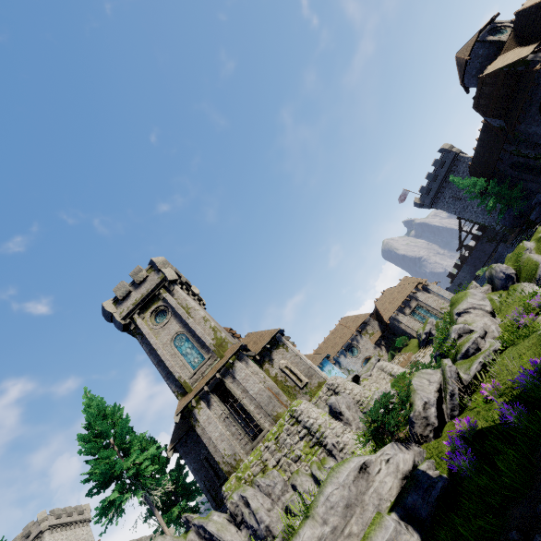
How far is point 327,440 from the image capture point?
652 inches

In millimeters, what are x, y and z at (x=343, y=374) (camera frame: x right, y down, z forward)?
(8966, 12886, 36510)

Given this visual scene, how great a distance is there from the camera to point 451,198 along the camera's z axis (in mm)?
55979

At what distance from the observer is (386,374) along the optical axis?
27178 mm

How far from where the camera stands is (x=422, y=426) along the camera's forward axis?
10.2 metres

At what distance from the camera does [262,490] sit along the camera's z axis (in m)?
15.9

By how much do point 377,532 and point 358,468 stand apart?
5.19ft

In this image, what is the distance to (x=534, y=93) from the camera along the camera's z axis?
87.1ft

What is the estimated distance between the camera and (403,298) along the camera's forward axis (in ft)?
128

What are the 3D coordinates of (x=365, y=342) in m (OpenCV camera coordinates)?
(12.81, 9.96, 40.52)

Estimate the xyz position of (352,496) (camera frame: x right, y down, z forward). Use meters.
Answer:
(2.15, 6.02, 7.80)

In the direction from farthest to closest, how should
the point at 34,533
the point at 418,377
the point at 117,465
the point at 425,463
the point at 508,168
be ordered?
1. the point at 34,533
2. the point at 508,168
3. the point at 117,465
4. the point at 418,377
5. the point at 425,463

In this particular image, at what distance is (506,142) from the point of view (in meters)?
33.3

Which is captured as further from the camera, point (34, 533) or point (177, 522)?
point (34, 533)

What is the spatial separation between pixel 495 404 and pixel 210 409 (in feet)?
56.1

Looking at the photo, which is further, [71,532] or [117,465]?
[71,532]

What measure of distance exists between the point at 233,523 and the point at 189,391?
8.78 m

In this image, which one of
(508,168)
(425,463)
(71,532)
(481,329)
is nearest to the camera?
(425,463)

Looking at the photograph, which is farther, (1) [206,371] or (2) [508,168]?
(2) [508,168]

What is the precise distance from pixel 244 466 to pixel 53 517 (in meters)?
62.5

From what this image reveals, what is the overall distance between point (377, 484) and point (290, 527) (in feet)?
8.70

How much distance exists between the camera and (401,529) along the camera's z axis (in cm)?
672

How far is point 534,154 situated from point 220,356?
1521 inches
